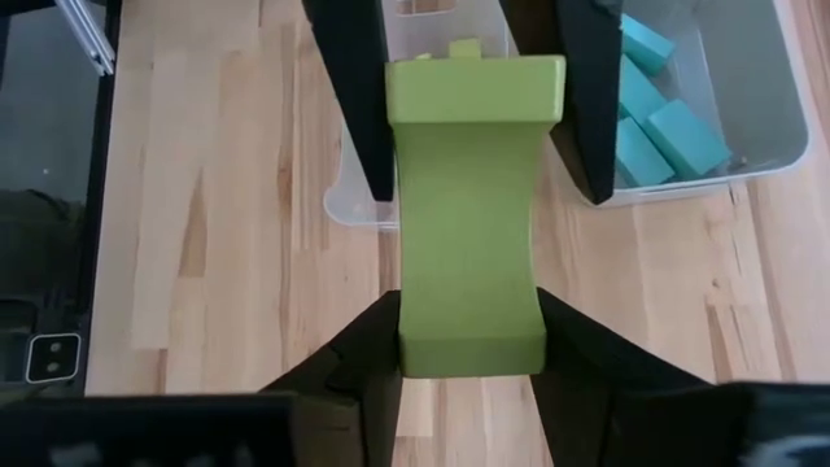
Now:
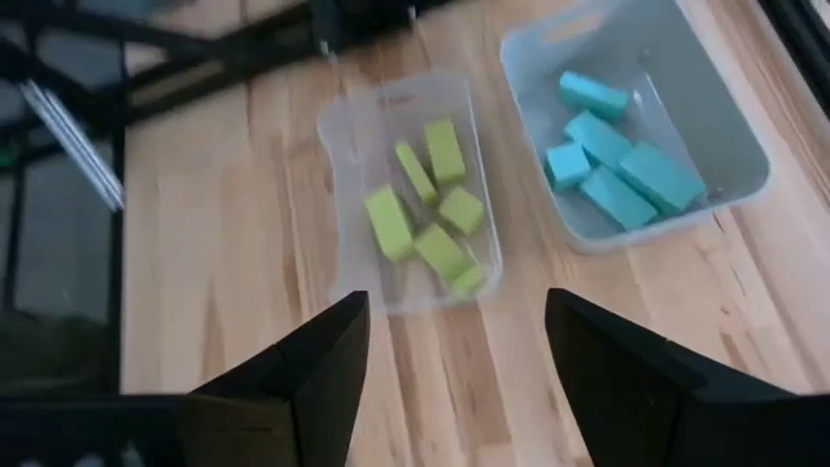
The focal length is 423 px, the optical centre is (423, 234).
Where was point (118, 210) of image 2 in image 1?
[107, 76]
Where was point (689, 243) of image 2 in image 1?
[698, 212]
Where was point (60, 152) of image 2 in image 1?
[50, 5]
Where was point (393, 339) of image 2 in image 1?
[380, 257]
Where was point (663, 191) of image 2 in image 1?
[685, 152]
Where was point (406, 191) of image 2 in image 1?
hidden
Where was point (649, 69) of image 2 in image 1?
[701, 25]
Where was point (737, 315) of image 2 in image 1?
[726, 290]
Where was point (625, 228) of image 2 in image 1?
[638, 184]
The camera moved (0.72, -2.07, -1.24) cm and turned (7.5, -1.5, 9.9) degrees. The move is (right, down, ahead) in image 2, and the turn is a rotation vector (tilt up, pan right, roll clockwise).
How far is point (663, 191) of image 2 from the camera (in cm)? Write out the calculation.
Match in image 1: (685, 152)
Lens distortion: small
With the camera's turn undone = (685, 152) rotated by (-7.5, 1.5, -9.9) degrees = (681, 163)
Disparity in y = 163 - 191 = -28 px
Pixels from centre = 163 - 234 = -71 px
Depth = (focal length · move down - pixels from centre · move ahead) / disparity = (423 · (-2.07) - (-71) · (-1.24)) / (-28) = (-875.61 - 88.04) / (-28) = -963.65 / (-28) = 34.4 cm
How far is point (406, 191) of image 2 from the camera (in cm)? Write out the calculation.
Match in image 1: hidden, so can't triangulate
Depth ≈ 43.1 cm
